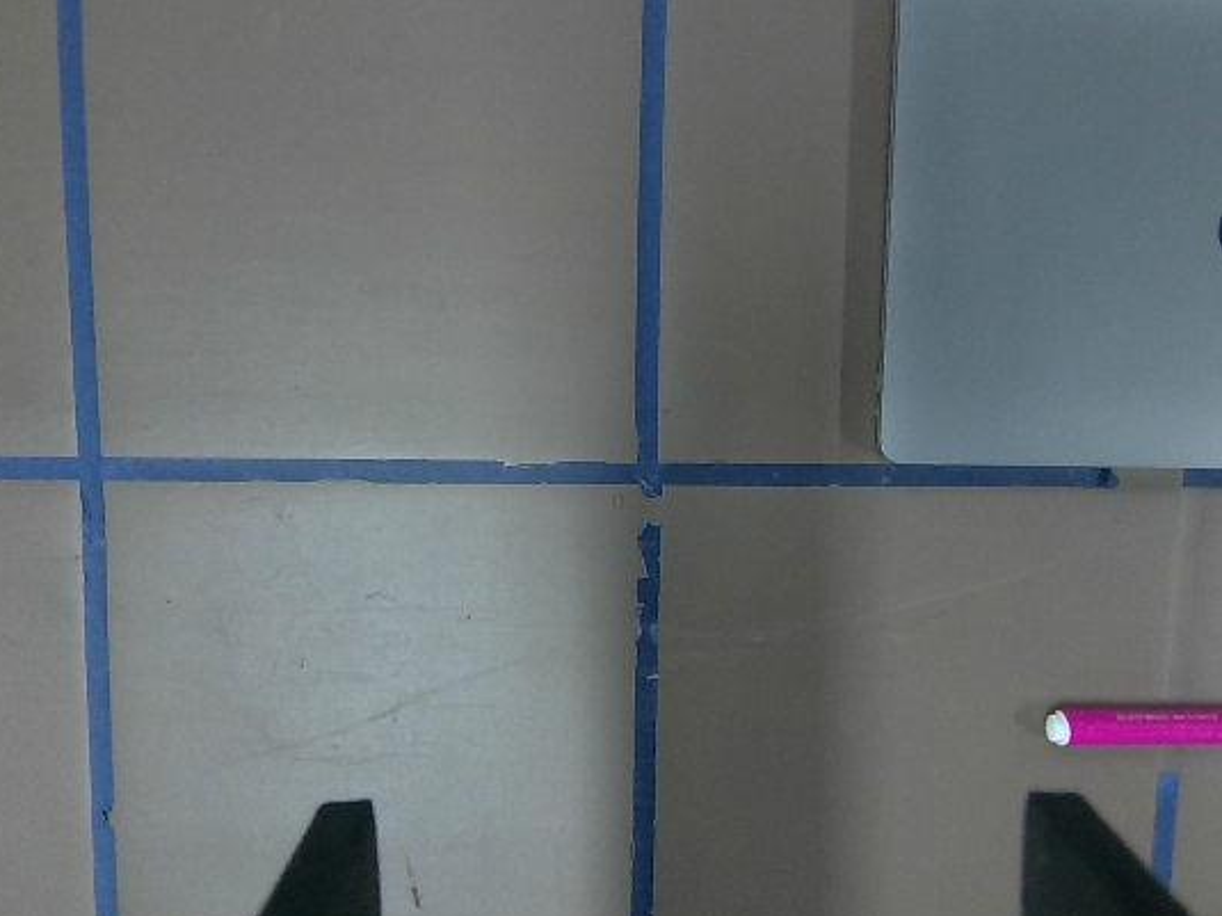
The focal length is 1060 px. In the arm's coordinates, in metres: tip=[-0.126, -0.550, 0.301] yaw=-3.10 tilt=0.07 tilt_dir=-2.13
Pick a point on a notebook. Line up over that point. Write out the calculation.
Notebook: pixel (1108, 206)
Spot straight below the gripper: (620, 534)
Gap right in the picture ≈ 0.209 m
Gap up in the picture ≈ 0.134 m
Picture right, in the arm's axes = (cos(yaw), sin(yaw)) = (cos(-3.10), sin(-3.10)) = (-0.999, -0.042)
Picture up, in the arm's axes = (-sin(yaw), cos(yaw)) = (0.042, -0.999)
Move = gap right * picture right + gap up * picture up = 0.209 * (-0.999, -0.042) + 0.134 * (0.042, -0.999) = (-0.203, -0.143) m
Target = tip + move = (-0.126, -0.550) + (-0.203, -0.143) = (-0.329, -0.693) m
Length of the move = sqrt((-0.203)^2 + (-0.143)^2) = 0.248 m
Lined up already (within 0.02 m)? 0.248 >= 0.02, so no
